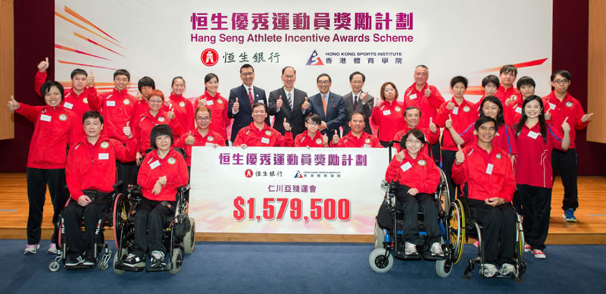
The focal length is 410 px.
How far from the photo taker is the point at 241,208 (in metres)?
3.85

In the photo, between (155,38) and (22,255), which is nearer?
(22,255)

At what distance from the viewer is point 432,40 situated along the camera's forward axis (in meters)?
6.00

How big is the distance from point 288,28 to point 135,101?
258 centimetres

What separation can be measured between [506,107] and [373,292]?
8.98ft

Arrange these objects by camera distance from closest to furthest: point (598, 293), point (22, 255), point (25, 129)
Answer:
point (598, 293)
point (22, 255)
point (25, 129)

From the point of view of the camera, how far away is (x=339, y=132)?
5.60 metres

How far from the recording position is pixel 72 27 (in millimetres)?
6137

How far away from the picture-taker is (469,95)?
6102 millimetres

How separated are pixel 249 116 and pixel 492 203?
10.5 ft

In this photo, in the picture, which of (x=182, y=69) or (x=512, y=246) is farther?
(x=182, y=69)

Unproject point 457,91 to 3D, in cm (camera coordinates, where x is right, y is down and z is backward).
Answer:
(165, -59, -439)

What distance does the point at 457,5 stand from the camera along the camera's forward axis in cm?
598

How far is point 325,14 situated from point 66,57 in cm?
391

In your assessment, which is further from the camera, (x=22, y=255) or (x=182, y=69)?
(x=182, y=69)

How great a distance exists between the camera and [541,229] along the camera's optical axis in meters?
3.51

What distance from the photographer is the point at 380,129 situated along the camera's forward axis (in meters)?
4.75

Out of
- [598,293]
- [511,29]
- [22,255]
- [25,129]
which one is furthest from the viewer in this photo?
[25,129]

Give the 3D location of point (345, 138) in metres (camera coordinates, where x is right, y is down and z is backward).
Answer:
(0.44, -0.09, -4.27)

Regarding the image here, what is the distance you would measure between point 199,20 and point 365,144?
3.41 m

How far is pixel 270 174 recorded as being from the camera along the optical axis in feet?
12.6

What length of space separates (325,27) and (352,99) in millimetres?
1339

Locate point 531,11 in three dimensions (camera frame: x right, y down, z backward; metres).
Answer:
(3.31, -1.95, -5.96)
